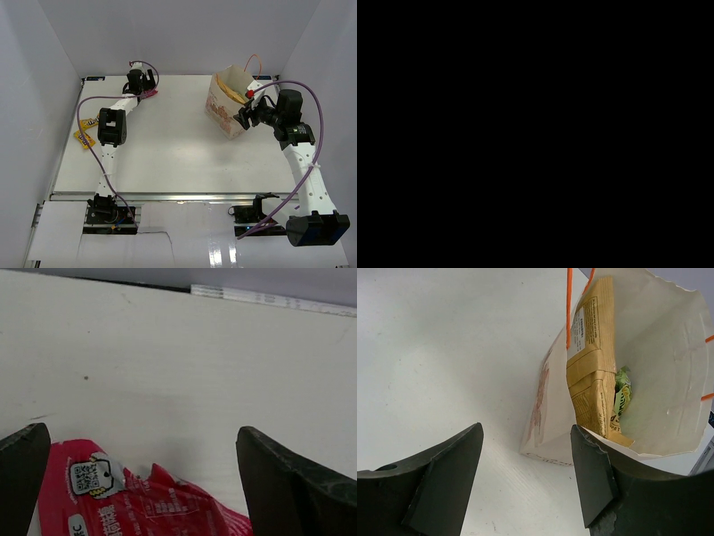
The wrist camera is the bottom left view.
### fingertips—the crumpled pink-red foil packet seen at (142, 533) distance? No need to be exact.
The gap is 4 cm.

